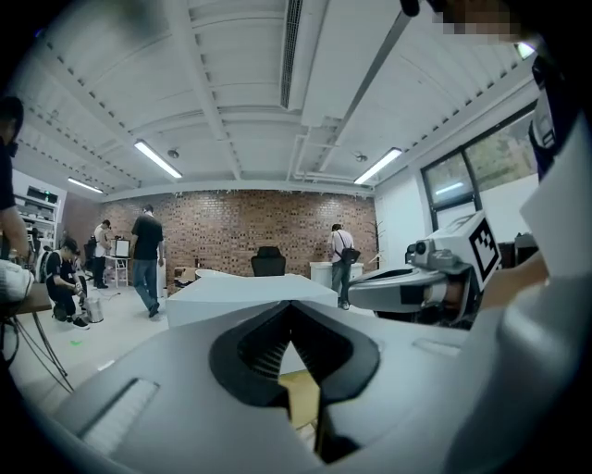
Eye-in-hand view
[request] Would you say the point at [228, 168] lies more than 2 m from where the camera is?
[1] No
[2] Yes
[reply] 2
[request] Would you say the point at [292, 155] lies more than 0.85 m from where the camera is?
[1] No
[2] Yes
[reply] 2
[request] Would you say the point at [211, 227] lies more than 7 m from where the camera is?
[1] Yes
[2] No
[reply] 2
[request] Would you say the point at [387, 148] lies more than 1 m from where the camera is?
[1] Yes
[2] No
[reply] 1
